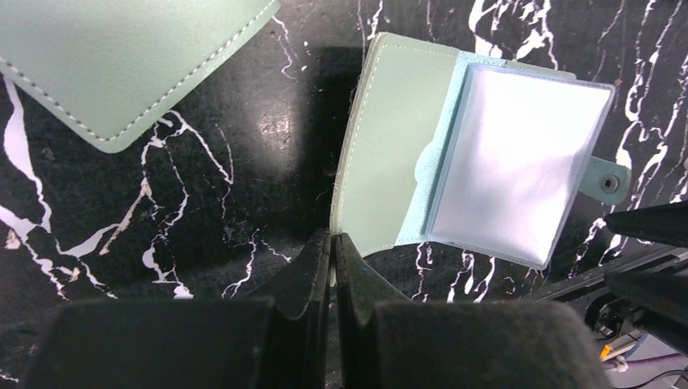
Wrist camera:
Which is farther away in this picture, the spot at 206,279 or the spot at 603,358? The spot at 603,358
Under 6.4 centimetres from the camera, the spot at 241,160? No
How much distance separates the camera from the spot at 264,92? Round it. 14 centimetres
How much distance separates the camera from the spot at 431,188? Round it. 18 centimetres
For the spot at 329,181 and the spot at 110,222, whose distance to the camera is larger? The spot at 329,181
